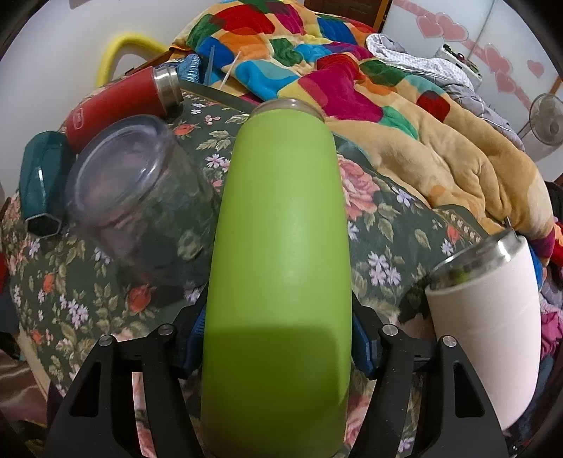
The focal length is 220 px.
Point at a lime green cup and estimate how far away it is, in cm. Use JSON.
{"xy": [278, 338], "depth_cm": 6.5}
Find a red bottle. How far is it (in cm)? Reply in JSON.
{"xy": [151, 91], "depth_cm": 13.9}
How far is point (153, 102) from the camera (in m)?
0.147
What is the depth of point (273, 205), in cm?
8.3
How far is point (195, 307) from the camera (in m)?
0.089
